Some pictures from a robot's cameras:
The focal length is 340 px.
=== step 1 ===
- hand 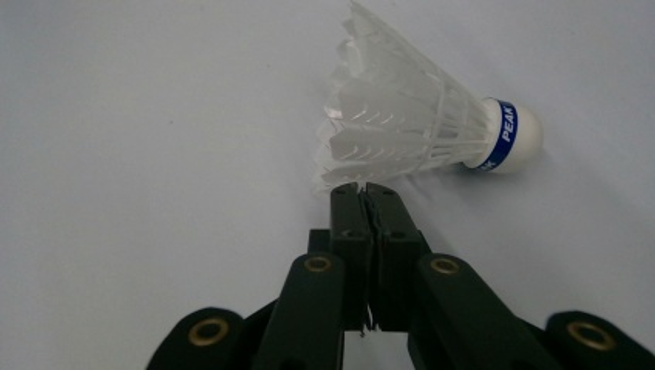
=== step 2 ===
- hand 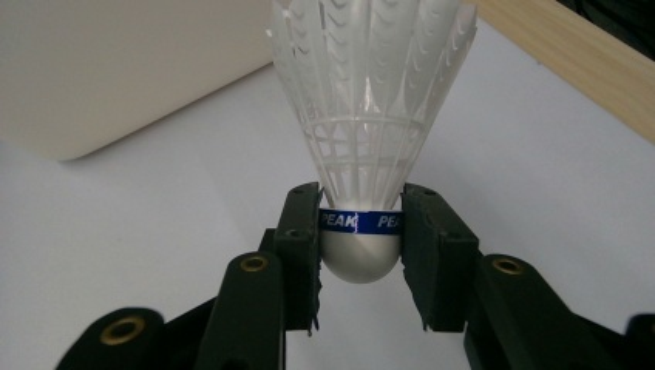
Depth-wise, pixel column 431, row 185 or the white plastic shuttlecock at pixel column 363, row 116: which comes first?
The white plastic shuttlecock at pixel column 363, row 116
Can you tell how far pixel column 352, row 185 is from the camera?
91mm
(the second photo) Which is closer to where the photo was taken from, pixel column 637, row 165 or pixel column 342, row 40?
Pixel column 342, row 40
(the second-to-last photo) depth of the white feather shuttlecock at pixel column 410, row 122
95mm
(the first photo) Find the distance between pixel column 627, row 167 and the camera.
131mm
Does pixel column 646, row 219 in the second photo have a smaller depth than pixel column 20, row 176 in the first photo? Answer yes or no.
No
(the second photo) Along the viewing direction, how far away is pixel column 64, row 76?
184mm
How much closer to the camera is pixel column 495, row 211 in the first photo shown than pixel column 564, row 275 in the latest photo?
71mm
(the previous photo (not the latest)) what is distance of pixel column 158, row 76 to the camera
174mm
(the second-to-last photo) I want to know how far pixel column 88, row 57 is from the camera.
185mm
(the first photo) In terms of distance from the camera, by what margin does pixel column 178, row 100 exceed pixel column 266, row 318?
104mm
